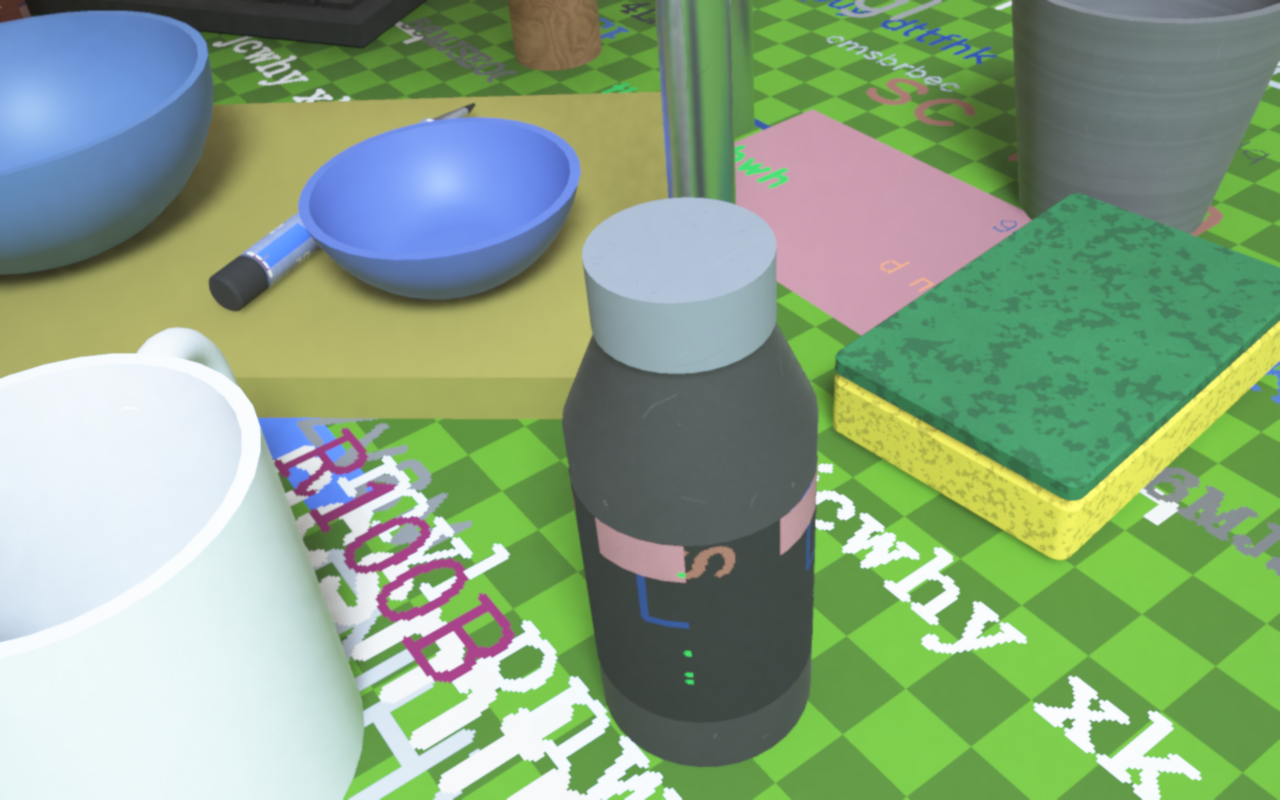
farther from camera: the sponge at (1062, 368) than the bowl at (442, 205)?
nope
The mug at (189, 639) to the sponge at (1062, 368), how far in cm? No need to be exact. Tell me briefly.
20 centimetres or so.
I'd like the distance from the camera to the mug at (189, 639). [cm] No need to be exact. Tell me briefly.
I'd say 18 centimetres.
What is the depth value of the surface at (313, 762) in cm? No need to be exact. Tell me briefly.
About 22 centimetres from the camera.
